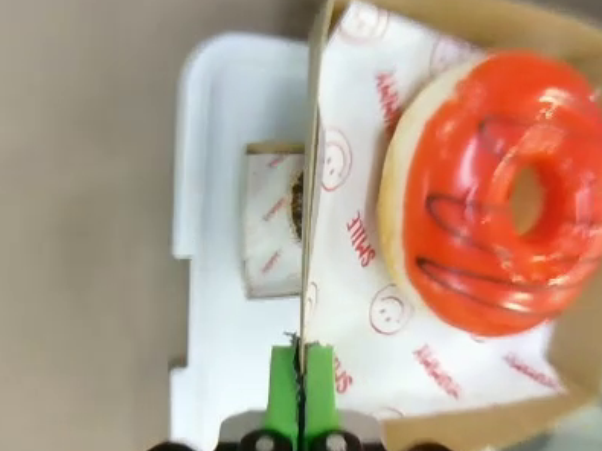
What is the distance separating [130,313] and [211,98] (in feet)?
0.637

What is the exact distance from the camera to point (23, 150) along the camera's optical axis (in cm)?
40.5

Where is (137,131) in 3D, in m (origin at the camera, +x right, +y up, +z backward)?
(-0.133, 0.077, -0.435)

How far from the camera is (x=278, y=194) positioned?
0.473 metres

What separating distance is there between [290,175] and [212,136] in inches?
2.94

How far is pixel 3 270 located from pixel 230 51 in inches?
10.26

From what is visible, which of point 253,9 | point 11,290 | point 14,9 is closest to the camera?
point 14,9

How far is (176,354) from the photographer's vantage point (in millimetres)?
475

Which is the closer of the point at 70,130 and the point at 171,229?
the point at 70,130

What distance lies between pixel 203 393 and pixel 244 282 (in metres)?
0.111

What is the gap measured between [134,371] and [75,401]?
6.3 centimetres

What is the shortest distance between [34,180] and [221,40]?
0.189m

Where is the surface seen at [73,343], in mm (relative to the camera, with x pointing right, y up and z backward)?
(-196, -102, -443)

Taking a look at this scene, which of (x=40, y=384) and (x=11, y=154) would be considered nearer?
(x=11, y=154)

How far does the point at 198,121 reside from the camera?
0.428m

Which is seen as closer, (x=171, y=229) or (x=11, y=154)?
(x=11, y=154)

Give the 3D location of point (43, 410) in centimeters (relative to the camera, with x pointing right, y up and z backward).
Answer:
(-23.1, -16.7, -44.2)

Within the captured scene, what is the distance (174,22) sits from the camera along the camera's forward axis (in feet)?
1.410

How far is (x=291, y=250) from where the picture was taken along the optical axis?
0.485 m

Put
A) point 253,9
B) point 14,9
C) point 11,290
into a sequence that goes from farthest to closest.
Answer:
1. point 253,9
2. point 11,290
3. point 14,9

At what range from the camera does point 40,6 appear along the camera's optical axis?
1.280ft

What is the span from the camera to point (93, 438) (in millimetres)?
461

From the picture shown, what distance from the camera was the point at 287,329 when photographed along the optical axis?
0.501 m
